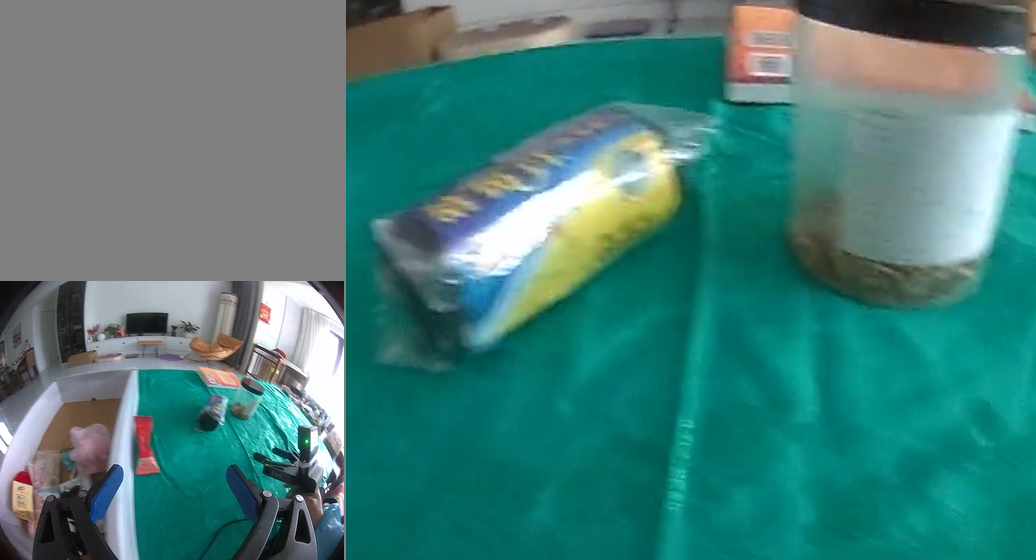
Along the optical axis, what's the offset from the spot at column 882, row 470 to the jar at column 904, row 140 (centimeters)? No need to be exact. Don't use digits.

Three centimetres.

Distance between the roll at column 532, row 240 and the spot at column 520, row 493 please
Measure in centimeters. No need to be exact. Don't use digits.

Eight centimetres.

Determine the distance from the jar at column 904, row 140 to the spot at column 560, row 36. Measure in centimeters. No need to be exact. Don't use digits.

Two hundred fifty-eight centimetres.

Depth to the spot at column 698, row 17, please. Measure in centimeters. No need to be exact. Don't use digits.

Two hundred sixty-one centimetres.

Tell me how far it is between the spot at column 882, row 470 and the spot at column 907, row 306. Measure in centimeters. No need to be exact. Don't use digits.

Seven centimetres.

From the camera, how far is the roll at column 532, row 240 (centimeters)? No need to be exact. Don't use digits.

Nineteen centimetres.

